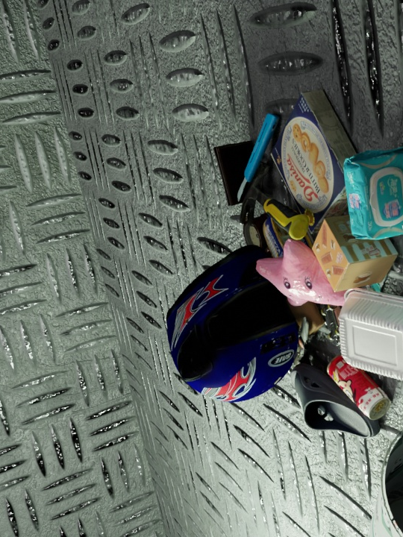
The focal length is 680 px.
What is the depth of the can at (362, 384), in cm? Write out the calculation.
Edge pixels: (332, 358), (385, 415)
Real size across the view ≈ 14.2 cm
Apparent size = √((385 - 332)² + (415 - 358)²) = 78 px
Depth = focal length × real size / apparent size = 680 × 14.2 / 78 = 123.8 cm
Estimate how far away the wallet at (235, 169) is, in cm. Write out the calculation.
Edge pixels: (235, 142), (234, 205)
Real size across the view ≈ 12.7 cm
Apparent size = √((235 - 234)² + (205 - 142)²) = 63 px
Depth = focal length × real size / apparent size = 680 × 12.7 / 63 = 137.1 cm
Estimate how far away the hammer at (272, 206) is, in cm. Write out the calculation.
Edge pixels: (256, 174), (256, 244)
Real size across the view ≈ 12.8 cm
Apparent size = 244 - 174 = 70 px
Depth = focal length × real size / apparent size = 680 × 12.8 / 70 = 124.3 cm
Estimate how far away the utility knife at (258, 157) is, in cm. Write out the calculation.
Edge pixels: (274, 113), (237, 202)
Real size across the view ≈ 18.6 cm
Apparent size = √((274 - 237)² + (202 - 113)²) = 96 px
Depth = focal length × real size / apparent size = 680 × 18.6 / 96 = 131.8 cm
